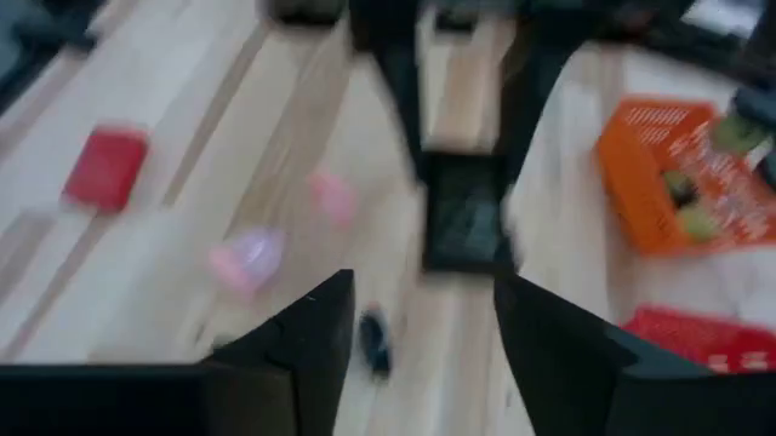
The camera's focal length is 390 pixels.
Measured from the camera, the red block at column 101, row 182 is 26.6 cm away.
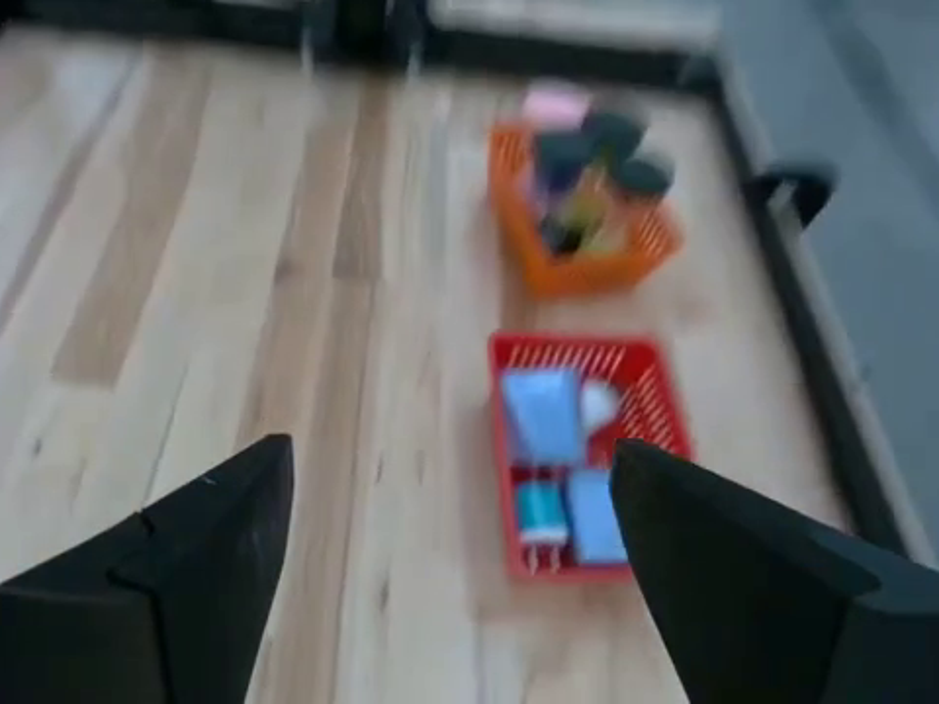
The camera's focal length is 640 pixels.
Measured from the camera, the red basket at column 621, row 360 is 41.7 cm away.
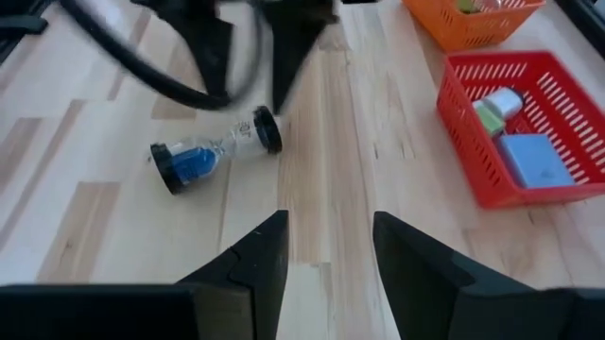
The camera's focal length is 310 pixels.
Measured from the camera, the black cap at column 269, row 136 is 26.1 cm away.
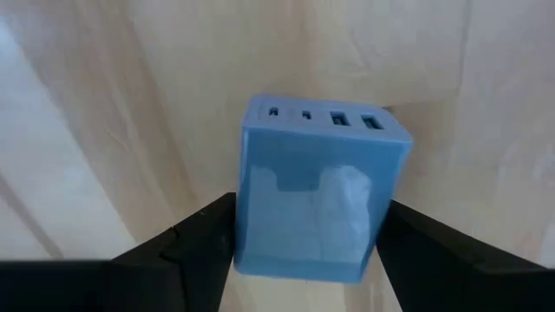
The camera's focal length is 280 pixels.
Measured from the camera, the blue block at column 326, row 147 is 7.4 cm away.
